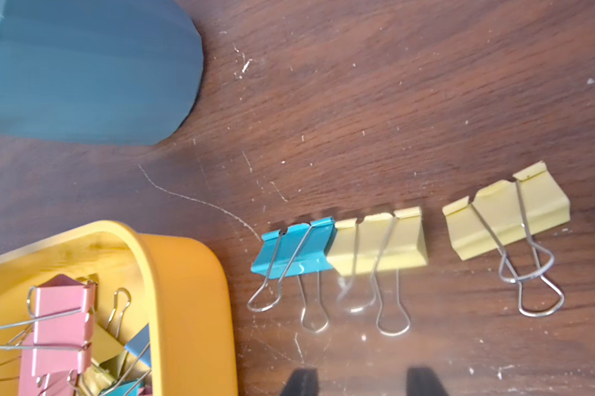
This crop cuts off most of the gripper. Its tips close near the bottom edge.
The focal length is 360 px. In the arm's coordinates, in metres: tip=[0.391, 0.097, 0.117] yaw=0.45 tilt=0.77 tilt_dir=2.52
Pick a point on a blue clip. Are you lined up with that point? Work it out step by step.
Blue clip: at (281, 243)
Where the gripper would land if lowered vertically: (429, 332)
Offset right in the picture: about -0.086 m
Offset up in the picture: about 0.043 m
Picture right, in the arm's axes = (cos(yaw), sin(yaw)) = (cos(0.45), sin(0.45)) = (0.900, 0.435)
Picture up, in the arm's axes = (-sin(yaw), cos(yaw)) = (-0.435, 0.900)
Move = offset right * picture right + offset up * picture up = -0.086 * (0.900, 0.435) + 0.043 * (-0.435, 0.900) = (-0.096, 0.001) m
New position = tip + move = (0.391, 0.097) + (-0.096, 0.001) = (0.295, 0.098) m
Length of the move = sqrt((-0.096)^2 + 0.001^2) = 0.096 m
Lined up (within 0.02 m)? 0.096 >= 0.02, so no
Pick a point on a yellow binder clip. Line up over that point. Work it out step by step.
Yellow binder clip: at (512, 209)
Where the gripper would land if lowered vertically: (429, 332)
Offset right in the picture: about 0.042 m
Offset up in the picture: about 0.054 m
Picture right, in the arm's axes = (cos(yaw), sin(yaw)) = (cos(0.45), sin(0.45)) = (0.900, 0.435)
Picture up, in the arm's axes = (-sin(yaw), cos(yaw)) = (-0.435, 0.900)
Move = offset right * picture right + offset up * picture up = 0.042 * (0.900, 0.435) + 0.054 * (-0.435, 0.900) = (0.014, 0.067) m
New position = tip + move = (0.391, 0.097) + (0.014, 0.067) = (0.405, 0.164) m
Length of the move = sqrt(0.014^2 + 0.067^2) = 0.068 m
Lined up already (within 0.02 m)? 0.068 >= 0.02, so no
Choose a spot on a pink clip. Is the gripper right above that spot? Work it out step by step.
Pink clip: at (61, 296)
Where the gripper would land if lowered vertically: (429, 332)
Offset right in the picture: about -0.250 m
Offset up in the picture: about 0.009 m
Picture right, in the arm's axes = (cos(yaw), sin(yaw)) = (cos(0.45), sin(0.45)) = (0.900, 0.435)
Picture up, in the arm's axes = (-sin(yaw), cos(yaw)) = (-0.435, 0.900)
Move = offset right * picture right + offset up * picture up = -0.250 * (0.900, 0.435) + 0.009 * (-0.435, 0.900) = (-0.229, -0.101) m
New position = tip + move = (0.391, 0.097) + (-0.229, -0.101) = (0.162, -0.004) m
Length of the move = sqrt((-0.229)^2 + (-0.101)^2) = 0.250 m
Lined up (within 0.02 m)? 0.250 >= 0.02, so no
